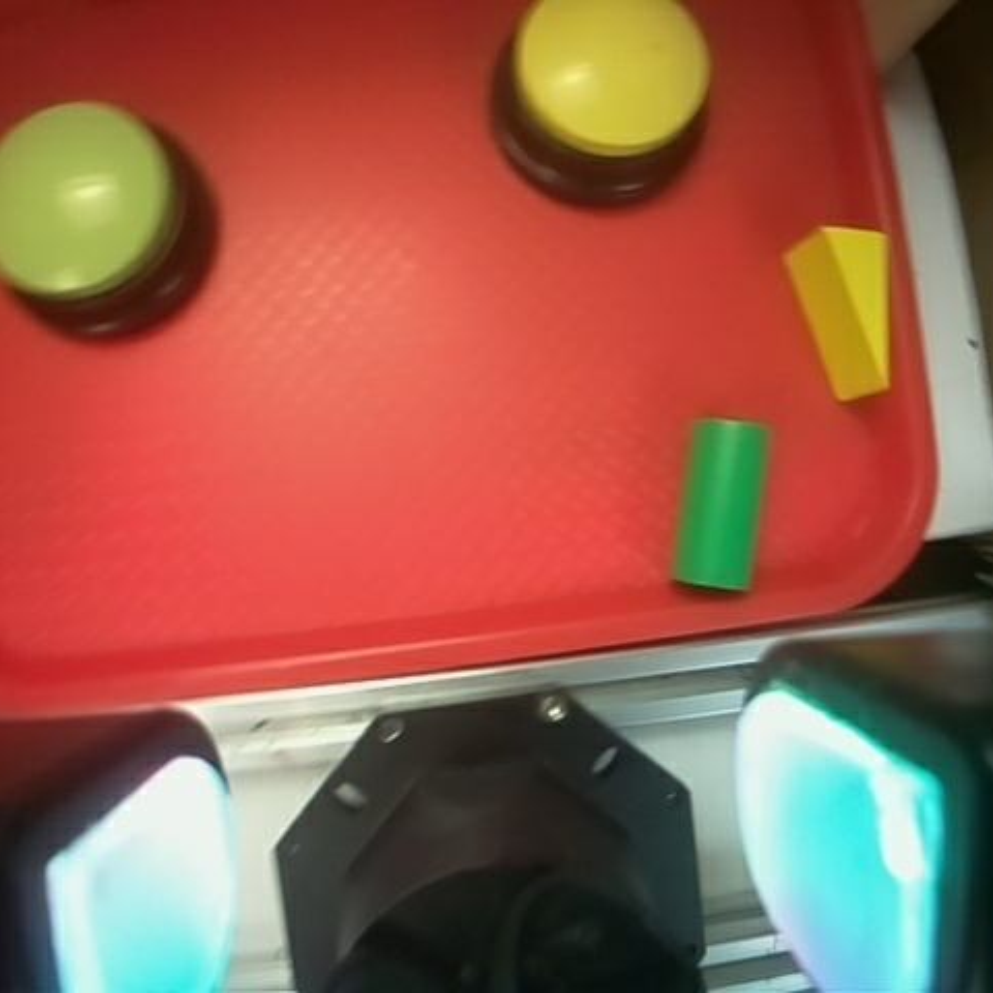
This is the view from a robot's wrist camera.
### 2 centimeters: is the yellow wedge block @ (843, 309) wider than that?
Yes

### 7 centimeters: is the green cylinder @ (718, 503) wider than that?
No

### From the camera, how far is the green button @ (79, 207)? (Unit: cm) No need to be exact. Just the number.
24

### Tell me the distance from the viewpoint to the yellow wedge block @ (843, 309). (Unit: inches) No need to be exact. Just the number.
11

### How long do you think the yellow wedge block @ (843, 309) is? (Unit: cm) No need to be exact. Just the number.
7

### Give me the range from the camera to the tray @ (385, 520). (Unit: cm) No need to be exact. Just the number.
28

